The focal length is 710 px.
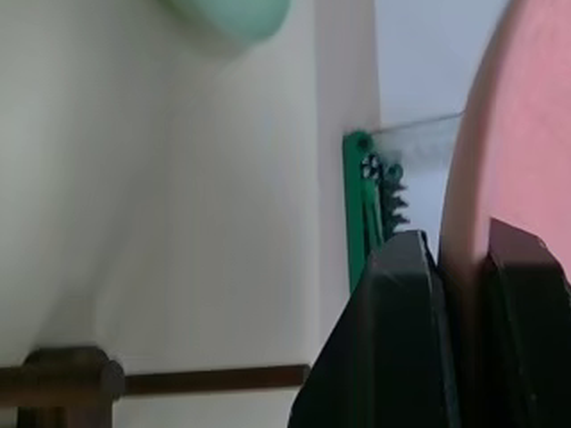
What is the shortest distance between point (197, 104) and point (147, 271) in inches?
3.87

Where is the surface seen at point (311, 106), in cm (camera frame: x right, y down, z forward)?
(2.0, -7.9, 52.1)

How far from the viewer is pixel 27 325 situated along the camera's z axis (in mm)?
249

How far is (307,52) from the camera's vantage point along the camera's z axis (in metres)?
0.526

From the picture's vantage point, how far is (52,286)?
0.856ft

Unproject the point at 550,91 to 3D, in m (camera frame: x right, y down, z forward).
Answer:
(0.048, -0.022, 0.123)

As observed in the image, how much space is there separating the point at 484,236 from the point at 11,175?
0.676 ft

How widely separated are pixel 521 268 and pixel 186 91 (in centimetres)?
29.9

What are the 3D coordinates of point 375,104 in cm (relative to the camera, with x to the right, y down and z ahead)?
(8.9, -10.8, 68.7)

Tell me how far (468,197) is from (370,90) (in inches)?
23.86

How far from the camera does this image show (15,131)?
0.255 m

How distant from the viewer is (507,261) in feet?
0.249

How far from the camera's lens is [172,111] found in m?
0.342

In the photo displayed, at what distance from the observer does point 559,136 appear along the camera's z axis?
12.4cm

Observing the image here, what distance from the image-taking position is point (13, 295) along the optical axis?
24.5cm

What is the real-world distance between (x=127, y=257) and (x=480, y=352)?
0.788 ft

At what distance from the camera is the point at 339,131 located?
0.578 meters
